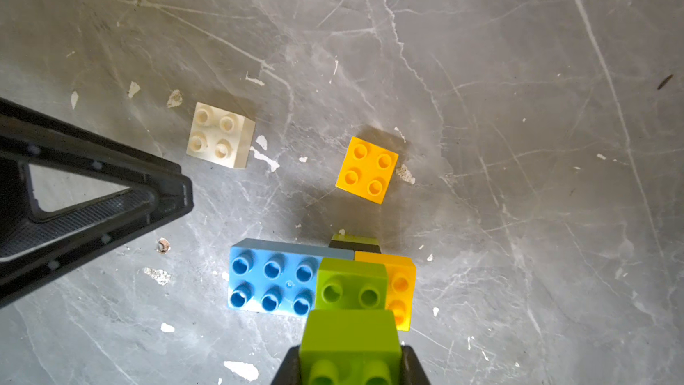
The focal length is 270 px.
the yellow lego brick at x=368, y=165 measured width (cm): 3.1
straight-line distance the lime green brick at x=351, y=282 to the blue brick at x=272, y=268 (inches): 1.8
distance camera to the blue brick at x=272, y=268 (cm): 14.2
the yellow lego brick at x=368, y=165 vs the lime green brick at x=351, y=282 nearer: lime green brick
